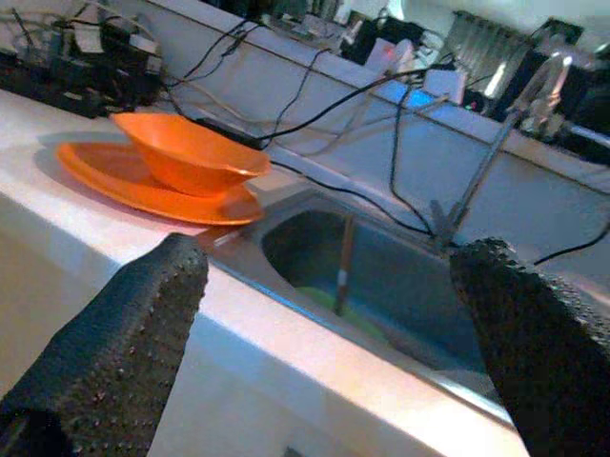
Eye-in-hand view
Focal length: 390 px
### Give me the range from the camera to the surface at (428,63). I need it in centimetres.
73.0 cm

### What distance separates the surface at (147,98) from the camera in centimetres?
82.4 cm

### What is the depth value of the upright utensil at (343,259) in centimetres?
67.8 cm

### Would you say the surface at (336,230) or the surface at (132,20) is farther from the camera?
the surface at (132,20)

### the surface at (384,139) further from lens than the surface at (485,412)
yes

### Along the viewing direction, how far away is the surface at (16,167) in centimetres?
38.7 cm

